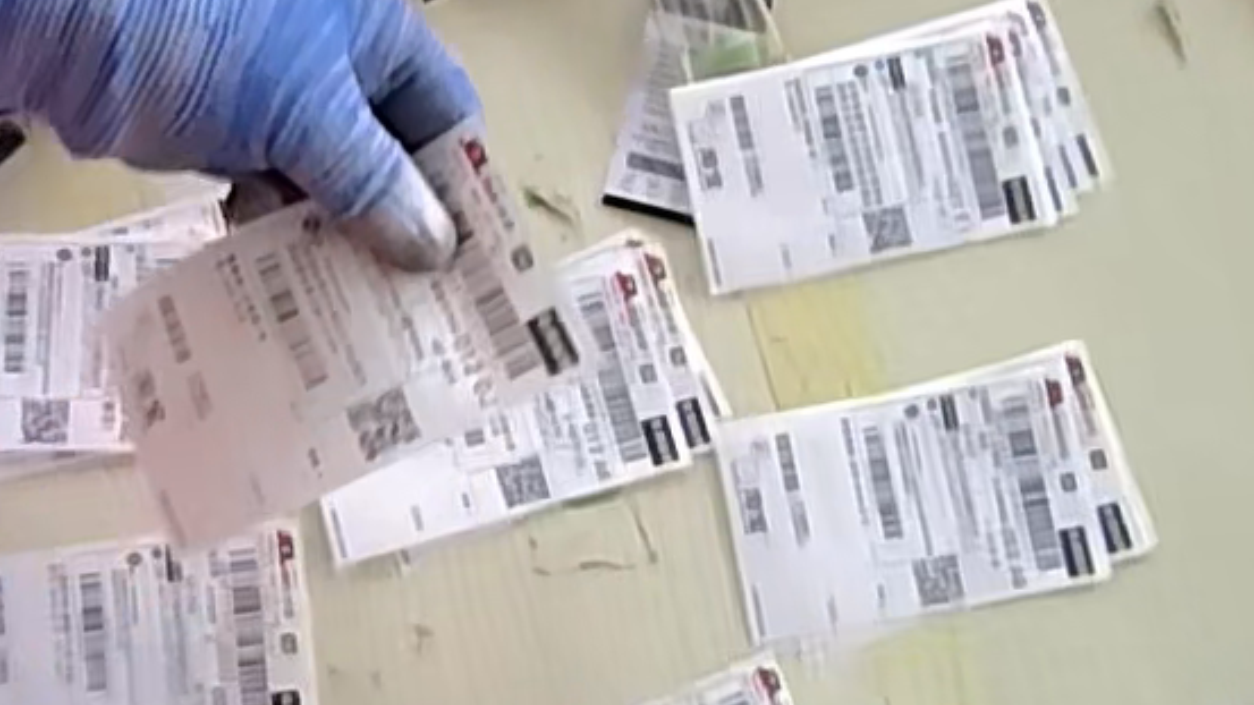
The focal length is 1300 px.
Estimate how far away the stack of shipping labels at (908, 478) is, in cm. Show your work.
Opposite edges: (732, 548), (1127, 456)
Real size ≈ 14.6 cm
Apparent size = sqrt((1127 - 732)^2 + (548 - 456)^2) = 406 px
Depth = focal length * real size / apparent size = 1300 * 14.6 / 406 = 46.7 cm
